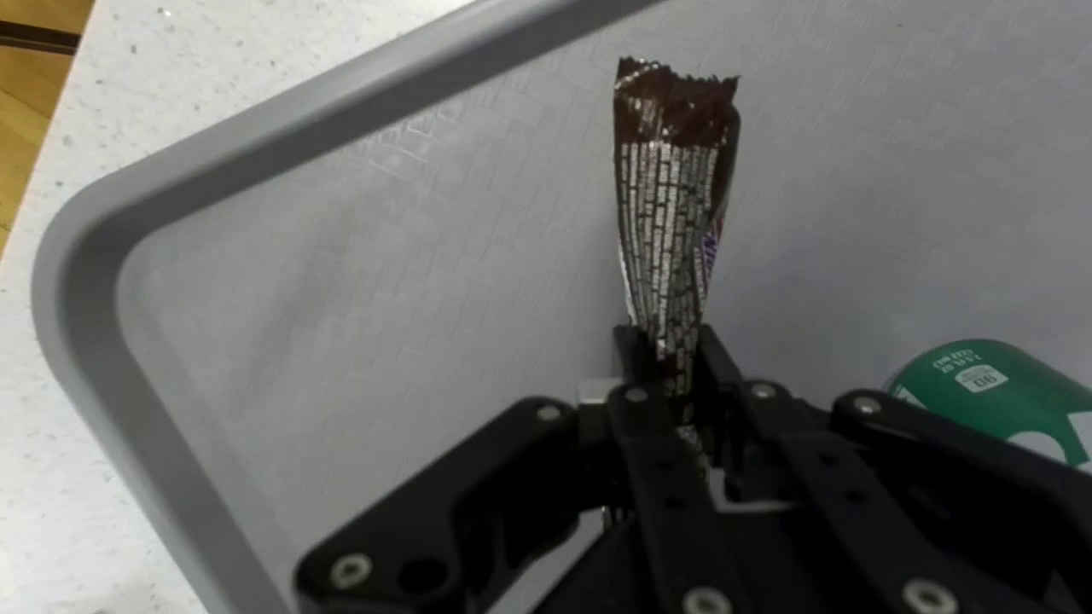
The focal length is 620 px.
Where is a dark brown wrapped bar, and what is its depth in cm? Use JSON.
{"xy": [670, 214], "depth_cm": 13.9}
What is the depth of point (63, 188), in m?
0.227
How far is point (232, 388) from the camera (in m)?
0.243
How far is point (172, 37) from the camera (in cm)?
21.0
